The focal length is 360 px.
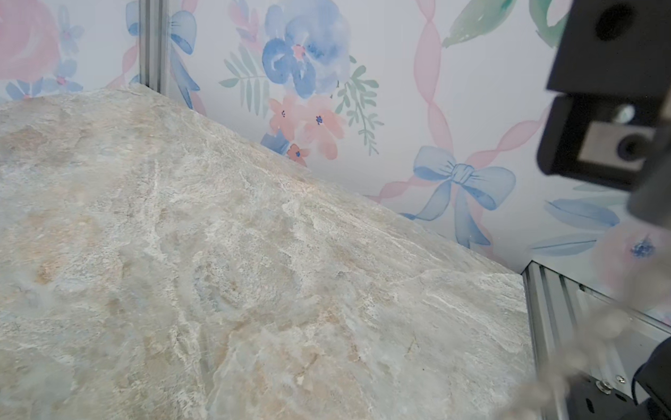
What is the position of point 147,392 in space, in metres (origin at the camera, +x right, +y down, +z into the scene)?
(-0.126, 0.115, 0.220)

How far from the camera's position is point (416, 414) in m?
0.277

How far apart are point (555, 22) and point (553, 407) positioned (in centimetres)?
39.9

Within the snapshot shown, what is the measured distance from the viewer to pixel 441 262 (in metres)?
0.473

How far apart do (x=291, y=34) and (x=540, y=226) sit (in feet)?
1.501

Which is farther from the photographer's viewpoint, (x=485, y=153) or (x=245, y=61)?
(x=245, y=61)

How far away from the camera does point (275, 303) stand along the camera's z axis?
1.056ft

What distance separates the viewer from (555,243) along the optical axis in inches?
21.21

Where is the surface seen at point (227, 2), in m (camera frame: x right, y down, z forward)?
(-0.176, -0.307, 0.591)

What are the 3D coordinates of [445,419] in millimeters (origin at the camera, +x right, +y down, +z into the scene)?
(89, 160, 283)

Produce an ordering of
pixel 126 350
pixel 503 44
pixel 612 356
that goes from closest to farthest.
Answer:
pixel 126 350
pixel 612 356
pixel 503 44

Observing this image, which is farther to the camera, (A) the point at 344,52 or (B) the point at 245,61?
(B) the point at 245,61

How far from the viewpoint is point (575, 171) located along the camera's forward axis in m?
0.110

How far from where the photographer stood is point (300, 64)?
58.2 cm

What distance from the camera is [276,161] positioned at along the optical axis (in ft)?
1.825

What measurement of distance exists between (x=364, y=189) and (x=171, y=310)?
39.7 centimetres

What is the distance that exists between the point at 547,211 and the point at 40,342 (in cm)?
59.1

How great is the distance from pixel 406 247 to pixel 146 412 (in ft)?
1.143

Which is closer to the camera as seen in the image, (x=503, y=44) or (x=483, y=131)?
(x=503, y=44)

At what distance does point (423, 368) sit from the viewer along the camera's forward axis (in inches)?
12.55

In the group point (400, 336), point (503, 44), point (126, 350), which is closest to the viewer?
point (126, 350)

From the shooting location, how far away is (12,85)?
471mm

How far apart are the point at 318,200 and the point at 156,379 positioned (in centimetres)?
31.4
